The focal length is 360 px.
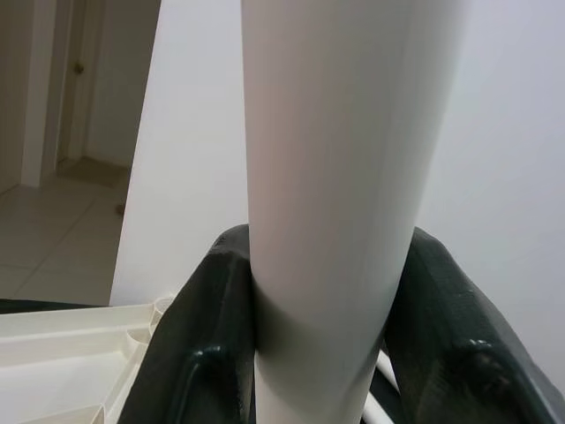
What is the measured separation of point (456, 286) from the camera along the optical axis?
63mm

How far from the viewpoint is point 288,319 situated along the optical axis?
66 mm

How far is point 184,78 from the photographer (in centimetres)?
47.4

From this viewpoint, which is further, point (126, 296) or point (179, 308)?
point (126, 296)

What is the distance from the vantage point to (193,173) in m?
0.51

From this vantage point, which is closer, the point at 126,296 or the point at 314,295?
the point at 314,295

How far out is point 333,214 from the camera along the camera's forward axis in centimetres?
5.6

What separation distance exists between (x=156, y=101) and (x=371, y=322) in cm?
47.2

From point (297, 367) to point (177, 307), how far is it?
2.8 cm

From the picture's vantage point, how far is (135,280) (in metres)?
0.51

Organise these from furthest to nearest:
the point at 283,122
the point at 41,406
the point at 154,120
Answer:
the point at 154,120, the point at 41,406, the point at 283,122

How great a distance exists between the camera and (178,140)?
0.49 metres

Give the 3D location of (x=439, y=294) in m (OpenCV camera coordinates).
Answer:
(0.026, 0.015, 0.062)

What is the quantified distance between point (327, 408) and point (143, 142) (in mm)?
462

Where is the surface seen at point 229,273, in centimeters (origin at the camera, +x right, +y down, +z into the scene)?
(-1.0, 1.2, 6.7)

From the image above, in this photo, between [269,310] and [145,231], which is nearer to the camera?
[269,310]

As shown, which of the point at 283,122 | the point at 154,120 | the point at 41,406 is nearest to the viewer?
the point at 283,122

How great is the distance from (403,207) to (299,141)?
2.0 centimetres

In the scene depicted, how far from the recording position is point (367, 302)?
0.210 ft

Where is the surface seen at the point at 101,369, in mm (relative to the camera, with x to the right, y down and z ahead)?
(-226, 195, 436)

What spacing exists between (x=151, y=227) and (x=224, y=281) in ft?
1.54

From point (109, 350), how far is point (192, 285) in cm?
48.5

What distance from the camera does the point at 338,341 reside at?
2.66 inches
